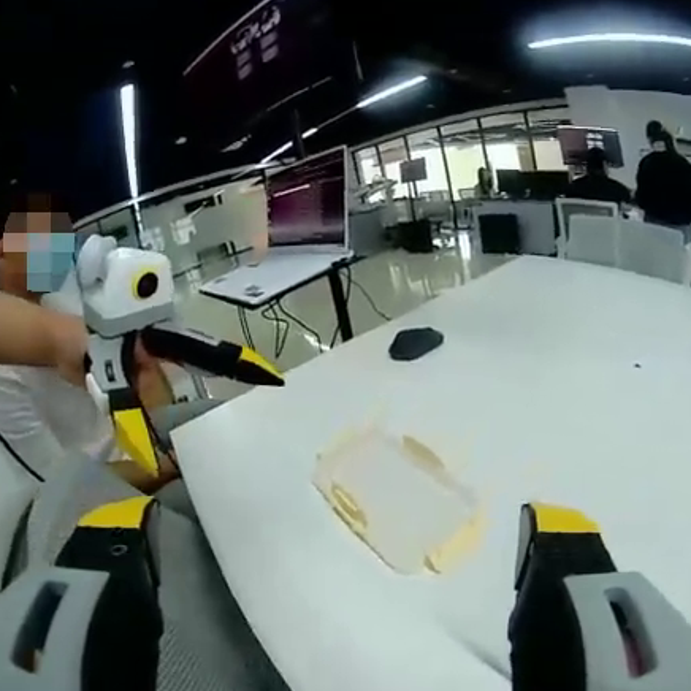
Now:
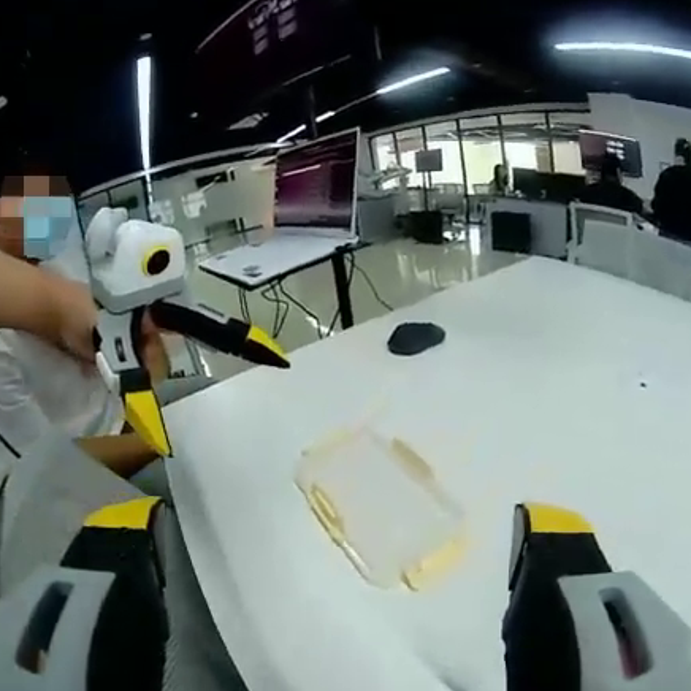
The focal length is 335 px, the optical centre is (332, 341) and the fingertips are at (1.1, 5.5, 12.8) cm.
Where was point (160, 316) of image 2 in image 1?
[152, 343]
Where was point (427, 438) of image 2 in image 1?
[433, 434]
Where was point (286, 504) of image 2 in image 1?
[307, 504]
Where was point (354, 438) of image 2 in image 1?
[364, 439]
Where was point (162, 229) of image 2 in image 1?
[151, 254]
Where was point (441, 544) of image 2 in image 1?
[459, 528]
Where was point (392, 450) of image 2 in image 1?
[403, 447]
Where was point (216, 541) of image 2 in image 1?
[242, 545]
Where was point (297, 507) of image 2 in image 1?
[317, 506]
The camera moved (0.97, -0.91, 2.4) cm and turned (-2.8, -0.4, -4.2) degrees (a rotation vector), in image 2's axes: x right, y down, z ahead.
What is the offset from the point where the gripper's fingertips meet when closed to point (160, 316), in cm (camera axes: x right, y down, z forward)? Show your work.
Same point in image 1: (152, 343)
Lens distortion: too large to triangulate
Depth by eye ~ 28.0 cm
Right of the camera ~ -15.9 cm
Down from the camera ~ -2.4 cm
Offset = (right, down, depth) - fingertips = (-15.9, -2.4, 28.0) - (1.1, 5.5, 12.8) = (-17.0, -7.9, 15.2) cm
Between the fingers? no
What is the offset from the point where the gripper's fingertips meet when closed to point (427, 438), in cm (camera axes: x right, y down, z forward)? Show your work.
Same point in image 1: (433, 434)
Lens distortion: small
Corrected for the turn = (433, 434) rotated by (2.8, 0.4, 4.2) degrees = (428, 424)
Disparity in y = 424 - 438 = -14 px
Pixels from centre = 424 - 341 = 83 px
Depth = (focal length * move down - pixels from centre * move ahead) / disparity = (335 * (-0.91) - 83 * 2.4) / (-14) = (-304.85 - 199.2) / (-14) = -504.05 / (-14) = 36.0 cm
Right of the camera ~ 10.7 cm
Down from the camera ~ 11.0 cm
Offset = (right, down, depth) - fingertips = (10.7, 11.0, 36.0) - (1.1, 5.5, 12.8) = (9.6, 5.5, 23.2) cm
Between the fingers? no
